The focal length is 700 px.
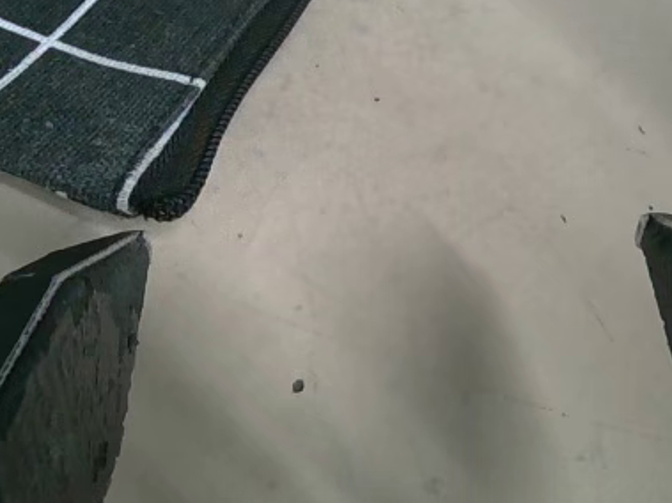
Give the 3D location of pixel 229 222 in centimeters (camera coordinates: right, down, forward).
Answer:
(-1.9, -0.5, 12.7)

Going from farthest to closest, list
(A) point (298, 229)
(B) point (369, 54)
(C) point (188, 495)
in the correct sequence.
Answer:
(B) point (369, 54) → (A) point (298, 229) → (C) point (188, 495)

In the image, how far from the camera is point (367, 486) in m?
0.113

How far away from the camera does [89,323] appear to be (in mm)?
77

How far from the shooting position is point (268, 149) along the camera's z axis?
0.450 feet

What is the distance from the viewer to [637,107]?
0.174m

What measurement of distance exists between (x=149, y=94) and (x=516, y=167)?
7.9cm

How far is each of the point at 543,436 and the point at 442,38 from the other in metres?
0.095

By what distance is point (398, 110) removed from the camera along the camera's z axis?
0.496ft

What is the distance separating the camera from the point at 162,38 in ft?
0.432

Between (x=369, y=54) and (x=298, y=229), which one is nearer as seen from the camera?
(x=298, y=229)

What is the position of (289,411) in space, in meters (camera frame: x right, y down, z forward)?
(-0.007, 0.026, 0.115)

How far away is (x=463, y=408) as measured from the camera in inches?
4.85

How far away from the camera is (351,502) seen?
11.1 cm

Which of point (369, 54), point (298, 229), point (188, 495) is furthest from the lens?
point (369, 54)

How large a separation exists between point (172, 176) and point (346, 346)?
4.2cm

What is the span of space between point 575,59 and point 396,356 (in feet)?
0.325

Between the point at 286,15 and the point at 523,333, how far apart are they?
0.274ft

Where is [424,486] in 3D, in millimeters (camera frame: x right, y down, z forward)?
(14, 38, 115)

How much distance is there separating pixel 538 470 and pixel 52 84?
0.108m

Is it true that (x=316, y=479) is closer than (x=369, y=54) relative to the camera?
Yes

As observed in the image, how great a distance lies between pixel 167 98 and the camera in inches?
4.94

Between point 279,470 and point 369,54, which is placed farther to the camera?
point 369,54
